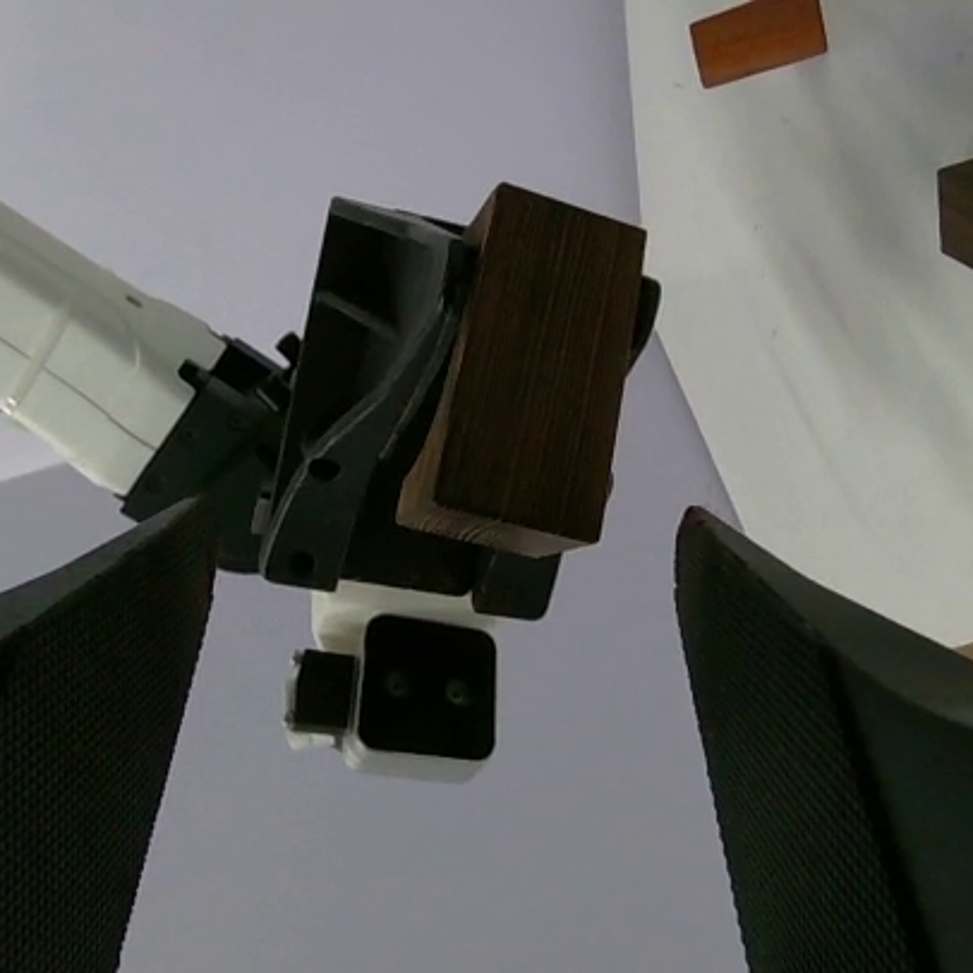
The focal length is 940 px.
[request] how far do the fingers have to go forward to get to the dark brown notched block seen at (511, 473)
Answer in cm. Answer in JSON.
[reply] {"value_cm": 1.3}
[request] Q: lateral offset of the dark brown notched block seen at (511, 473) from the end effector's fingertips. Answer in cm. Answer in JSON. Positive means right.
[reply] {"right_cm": 1.1}
